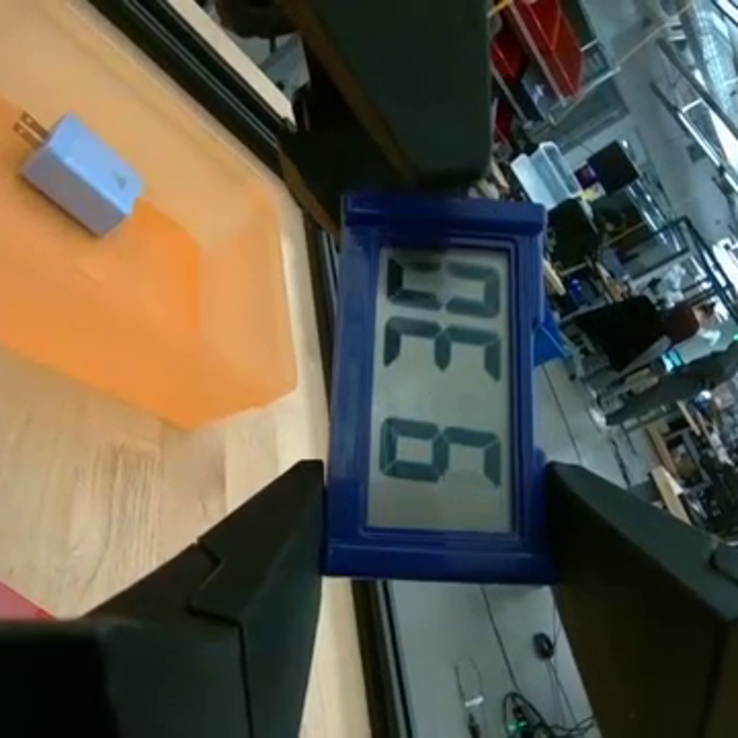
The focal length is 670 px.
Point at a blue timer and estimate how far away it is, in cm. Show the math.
Pixel: (433, 464)
Opposite edges: (333, 384), (532, 392)
Apparent size = sqrt((532 - 333)^2 + (392 - 384)^2) = 199 px
Actual size: about 3.0 cm
Distance = focal length * actual size / apparent size = 670 * 3.0 / 199 = 10.1 cm
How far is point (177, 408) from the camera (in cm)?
35.8
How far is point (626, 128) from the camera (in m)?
5.295
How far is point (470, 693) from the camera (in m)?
2.222
